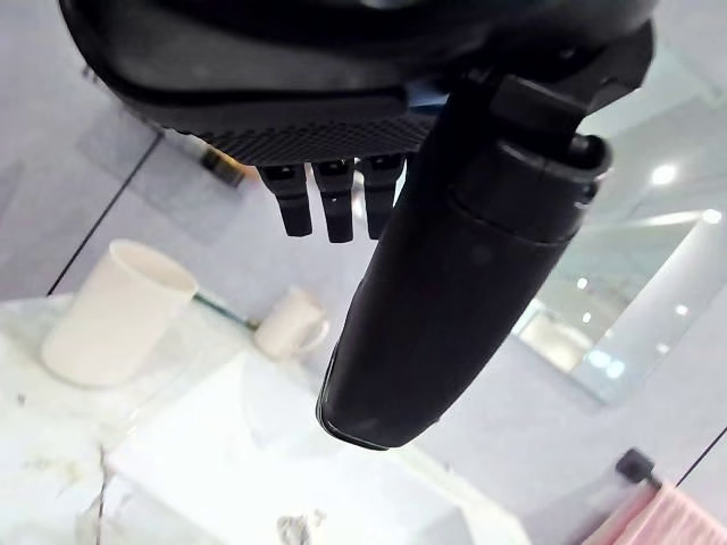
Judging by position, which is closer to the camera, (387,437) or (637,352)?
(387,437)

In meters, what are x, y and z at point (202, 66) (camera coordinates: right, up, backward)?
(-0.024, 0.029, -0.046)

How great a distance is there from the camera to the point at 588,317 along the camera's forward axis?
0.728 m

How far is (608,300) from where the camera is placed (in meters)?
0.728

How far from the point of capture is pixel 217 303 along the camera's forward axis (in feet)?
2.309

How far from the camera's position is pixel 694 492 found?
715mm

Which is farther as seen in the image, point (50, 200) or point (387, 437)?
point (50, 200)

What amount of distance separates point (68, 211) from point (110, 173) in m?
0.126

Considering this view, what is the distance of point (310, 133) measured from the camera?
2.52 inches

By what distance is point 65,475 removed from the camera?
9.68 inches

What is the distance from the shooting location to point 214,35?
4.2cm

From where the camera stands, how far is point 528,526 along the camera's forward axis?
27.21 inches

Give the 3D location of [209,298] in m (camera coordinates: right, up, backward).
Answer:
(-0.349, -0.022, -0.706)

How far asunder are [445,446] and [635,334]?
0.463m

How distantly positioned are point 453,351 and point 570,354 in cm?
78.1

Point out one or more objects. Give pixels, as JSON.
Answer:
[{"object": "cup", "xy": [108, 312]}]

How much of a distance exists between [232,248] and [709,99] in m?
1.058
